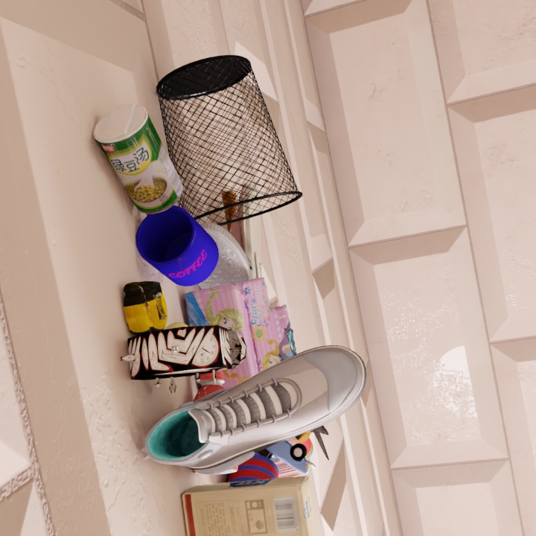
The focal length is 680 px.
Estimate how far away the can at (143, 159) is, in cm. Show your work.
Opposite edges: (113, 109), (167, 208)
True size parallel to the image plane ≈ 13.5 cm
Size in pixels = √((167 - 113)² + (208 - 109)²) = 113 px
Depth = focal length · true size / size in pixels = 680 · 13.5 / 113 = 81.2 cm
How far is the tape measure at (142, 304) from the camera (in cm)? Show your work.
Opposite edges: (143, 281), (143, 332)
True size parallel to the image plane ≈ 6.0 cm
Size in pixels = 332 - 281 = 51 px
Depth = focal length · true size / size in pixels = 680 · 6.0 / 51 = 80.0 cm
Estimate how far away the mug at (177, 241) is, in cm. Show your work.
Opposite edges: (146, 216), (208, 278)
True size parallel to the image plane ≈ 11.2 cm
Size in pixels = √((208 - 146)² + (278 - 216)²) = 88 px
Depth = focal length · true size / size in pixels = 680 · 11.2 / 88 = 86.5 cm
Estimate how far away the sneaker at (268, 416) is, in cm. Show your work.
Opposite edges: (150, 459), (364, 363)
True size parallel to the image plane ≈ 26.6 cm
Size in pixels = √((364 - 150)² + (459 - 363)²) = 235 px
Depth = focal length · true size / size in pixels = 680 · 26.6 / 235 = 77.0 cm
